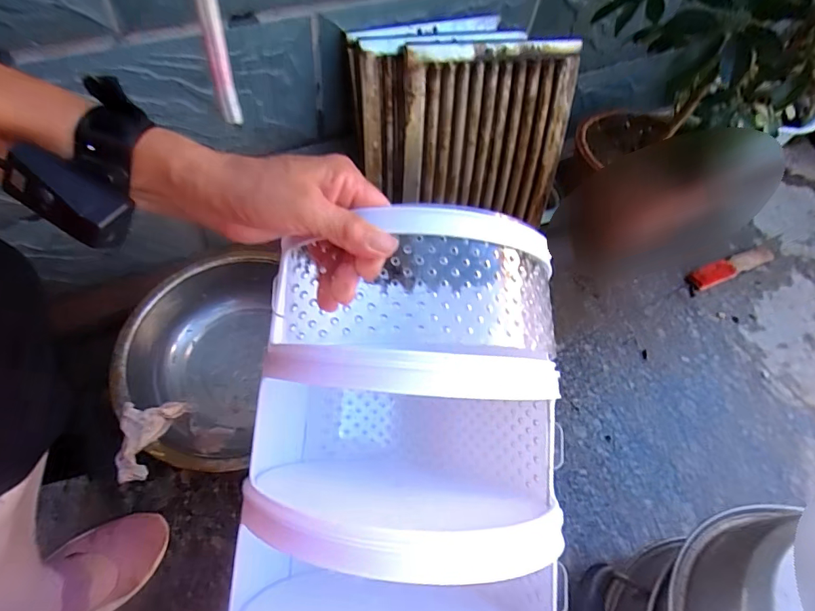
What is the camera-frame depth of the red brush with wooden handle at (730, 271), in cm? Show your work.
Edges: (688, 284), (771, 249)
Real size across the view ≈ 18.2 cm
Apparent size = √((771 − 688)² + (284 − 249)²) = 90 px
Focal length ≈ 430 px
Distance = focal length × real size ÷ apparent size = 430 × 18.2 ÷ 90 = 87.0 cm
